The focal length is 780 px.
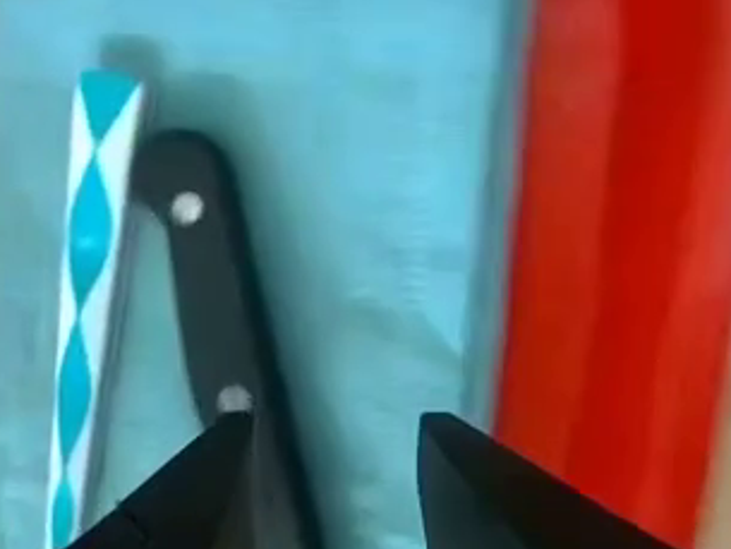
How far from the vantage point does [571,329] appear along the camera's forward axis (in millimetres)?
159

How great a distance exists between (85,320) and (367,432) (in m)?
0.069

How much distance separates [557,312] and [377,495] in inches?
2.07

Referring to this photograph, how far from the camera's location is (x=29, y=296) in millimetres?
177

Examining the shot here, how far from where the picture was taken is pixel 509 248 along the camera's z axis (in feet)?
0.524

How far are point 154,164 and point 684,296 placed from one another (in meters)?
0.106

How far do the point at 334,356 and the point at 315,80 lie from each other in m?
0.057

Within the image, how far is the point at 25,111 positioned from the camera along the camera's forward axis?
0.176m

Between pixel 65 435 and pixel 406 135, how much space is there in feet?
0.338

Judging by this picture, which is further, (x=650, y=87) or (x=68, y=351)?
(x=68, y=351)

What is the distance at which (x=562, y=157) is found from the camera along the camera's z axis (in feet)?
0.516

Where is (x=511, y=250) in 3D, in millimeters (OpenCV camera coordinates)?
(29, -5, 160)

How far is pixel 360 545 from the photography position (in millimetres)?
164

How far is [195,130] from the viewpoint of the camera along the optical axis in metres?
0.165

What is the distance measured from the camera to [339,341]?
16.3 cm

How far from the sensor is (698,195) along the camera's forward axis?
14.5 centimetres

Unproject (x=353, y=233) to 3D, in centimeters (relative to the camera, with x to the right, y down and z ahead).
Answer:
(-0.3, -0.8, 16.1)

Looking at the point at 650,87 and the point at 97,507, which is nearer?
the point at 650,87

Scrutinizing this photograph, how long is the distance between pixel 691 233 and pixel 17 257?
144 millimetres

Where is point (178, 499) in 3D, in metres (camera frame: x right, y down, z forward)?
(-0.019, 0.022, 0.074)
